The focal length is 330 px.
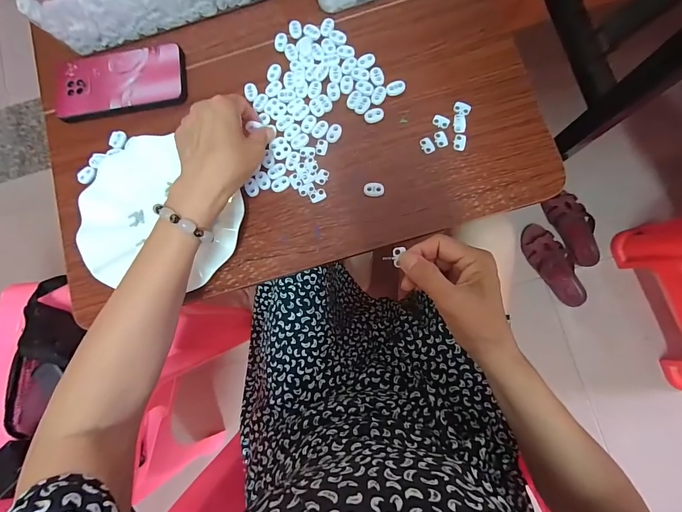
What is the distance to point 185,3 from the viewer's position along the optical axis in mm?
408

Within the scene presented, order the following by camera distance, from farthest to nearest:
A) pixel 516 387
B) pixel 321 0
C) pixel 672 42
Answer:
pixel 321 0
pixel 672 42
pixel 516 387

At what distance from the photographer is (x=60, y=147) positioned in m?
0.413

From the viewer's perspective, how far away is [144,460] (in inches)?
22.42

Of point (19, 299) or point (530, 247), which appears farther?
point (530, 247)

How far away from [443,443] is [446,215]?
0.814 ft

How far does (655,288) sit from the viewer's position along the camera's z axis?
0.836m

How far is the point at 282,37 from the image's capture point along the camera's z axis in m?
0.414

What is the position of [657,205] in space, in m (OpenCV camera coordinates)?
(0.831, -0.132, 0.875)

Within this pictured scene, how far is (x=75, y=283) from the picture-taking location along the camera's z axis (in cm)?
39.2

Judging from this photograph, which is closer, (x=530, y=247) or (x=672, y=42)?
(x=672, y=42)

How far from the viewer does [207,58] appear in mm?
431

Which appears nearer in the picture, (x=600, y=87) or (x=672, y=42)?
(x=672, y=42)

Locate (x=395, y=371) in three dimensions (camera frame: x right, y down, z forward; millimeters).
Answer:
(80, 169, 488)

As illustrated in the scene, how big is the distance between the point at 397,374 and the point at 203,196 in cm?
35.2

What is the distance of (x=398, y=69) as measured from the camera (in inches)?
15.75

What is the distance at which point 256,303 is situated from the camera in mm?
626

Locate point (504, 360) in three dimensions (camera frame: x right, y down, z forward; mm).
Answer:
(140, 90, 285)

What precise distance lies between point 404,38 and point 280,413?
1.676 ft

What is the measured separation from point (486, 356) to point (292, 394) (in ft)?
0.902

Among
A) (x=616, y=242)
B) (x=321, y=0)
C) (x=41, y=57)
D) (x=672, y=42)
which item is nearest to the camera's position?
(x=672, y=42)

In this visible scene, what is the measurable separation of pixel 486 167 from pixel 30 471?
1.556 feet

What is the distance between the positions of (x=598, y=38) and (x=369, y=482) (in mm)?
542
